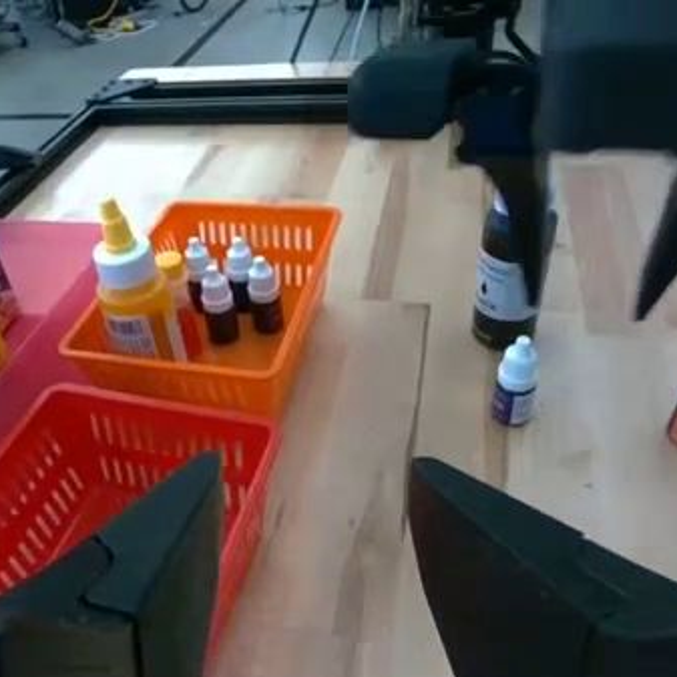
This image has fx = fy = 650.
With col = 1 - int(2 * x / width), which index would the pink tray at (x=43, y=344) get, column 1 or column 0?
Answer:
Column 1
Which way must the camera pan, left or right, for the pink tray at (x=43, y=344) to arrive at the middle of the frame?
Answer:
Left
